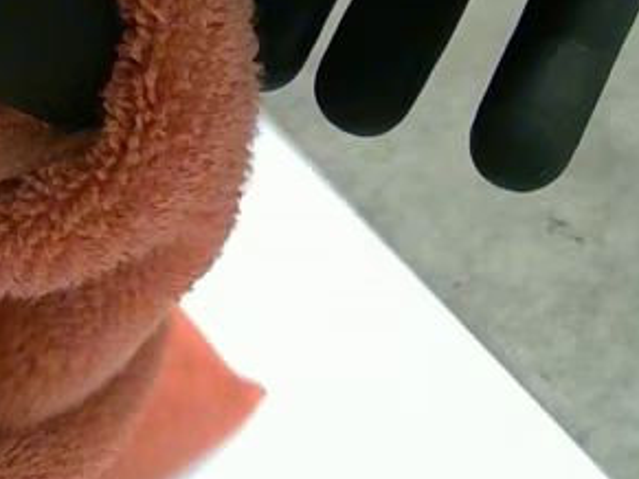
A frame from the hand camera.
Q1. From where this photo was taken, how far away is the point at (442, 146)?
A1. around 25.6 inches

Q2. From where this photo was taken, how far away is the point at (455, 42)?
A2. around 24.6 inches

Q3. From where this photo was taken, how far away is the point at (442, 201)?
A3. around 26.1 inches

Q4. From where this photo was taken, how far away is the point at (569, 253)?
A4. around 25.6 inches

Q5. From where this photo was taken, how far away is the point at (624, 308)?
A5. around 25.7 inches

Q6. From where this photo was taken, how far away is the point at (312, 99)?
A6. around 26.2 inches

